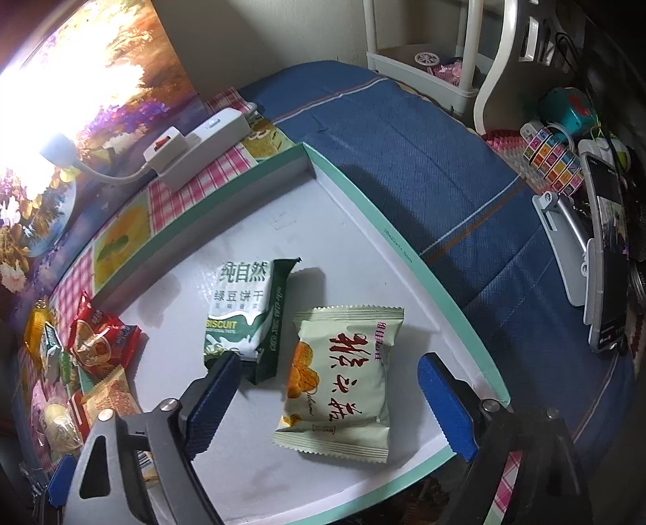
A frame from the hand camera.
Not the pixel distance, the real one: how far is the surface at (x=172, y=379) from the green-and-white biscuit pack @ (x=242, y=311)? 91 millimeters
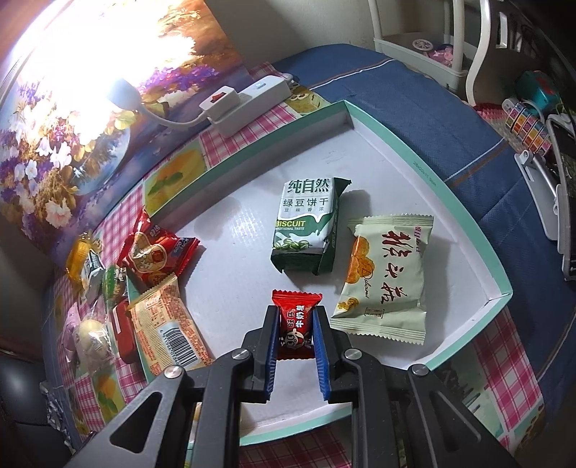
Not the pixel distance, the real one: how far is the small red milk candy @ (x=294, y=320) from the long orange wafer pack @ (x=167, y=324)? 110 millimeters
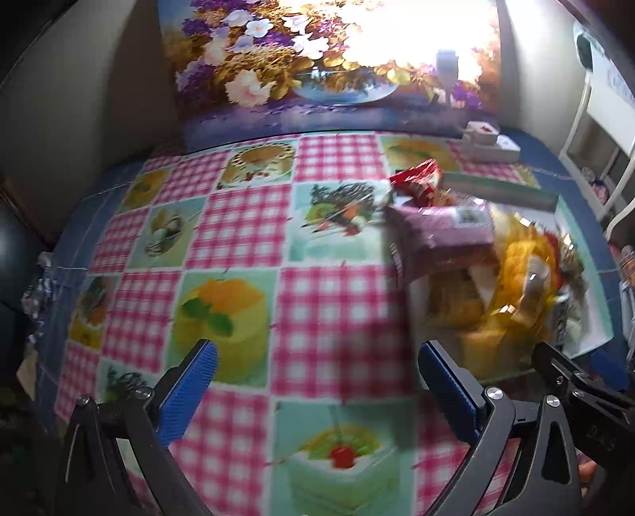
Not the pixel distance, the real one: how far is the yellow bag @ (x=520, y=270) from the purple packet @ (x=436, y=233)? 77 millimeters
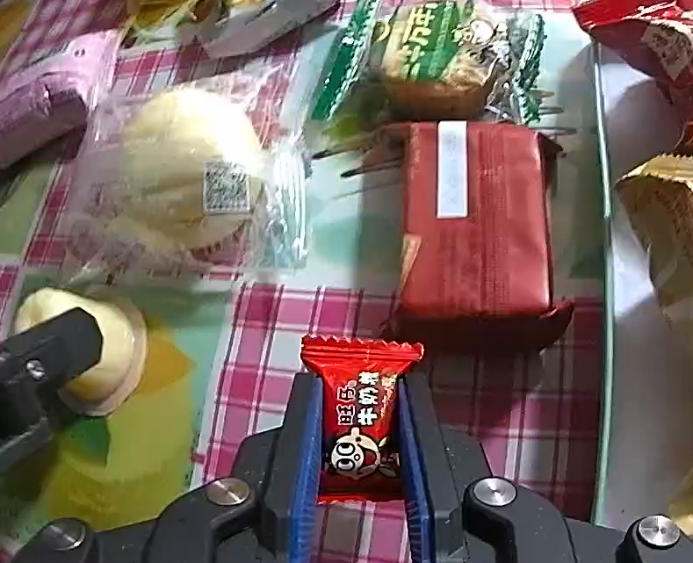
Not the pixel distance, the real one: how far is the pink pack @ (x=28, y=111) from the small red wrapped candy @ (x=362, y=419)? 220 millimeters
